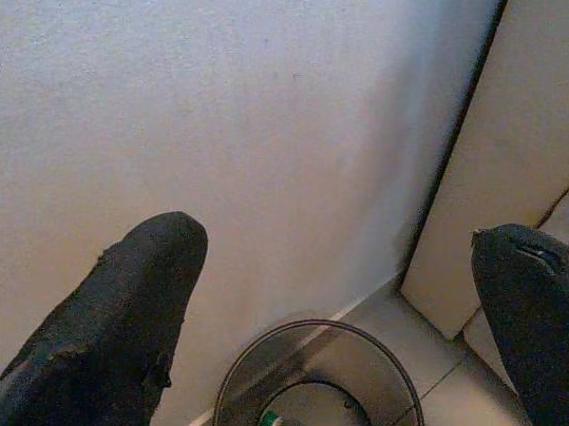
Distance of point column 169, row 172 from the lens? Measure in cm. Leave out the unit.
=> 30.3
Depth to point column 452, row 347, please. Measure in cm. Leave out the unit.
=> 76.4
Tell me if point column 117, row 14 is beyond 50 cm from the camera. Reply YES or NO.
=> NO
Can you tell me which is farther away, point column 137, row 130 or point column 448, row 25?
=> point column 448, row 25
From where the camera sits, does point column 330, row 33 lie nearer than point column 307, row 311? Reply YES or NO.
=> YES
